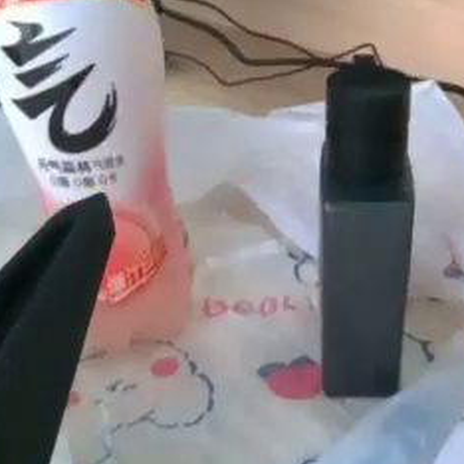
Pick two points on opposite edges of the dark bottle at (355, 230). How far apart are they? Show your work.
Actual span: about 3.3 cm
Opposite edges: (322, 230), (411, 230)
Span in the image = 411 - 322 = 89 px
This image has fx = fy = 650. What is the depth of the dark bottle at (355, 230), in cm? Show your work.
Depth = focal length * actual span / span in the image = 650 * 3.3 / 89 = 24.1 cm
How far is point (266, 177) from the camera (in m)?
0.411
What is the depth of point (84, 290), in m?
0.108
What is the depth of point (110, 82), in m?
0.241
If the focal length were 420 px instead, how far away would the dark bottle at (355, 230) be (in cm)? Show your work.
Depth = focal length * actual span / span in the image = 420 * 3.3 / 89 = 15.6 cm
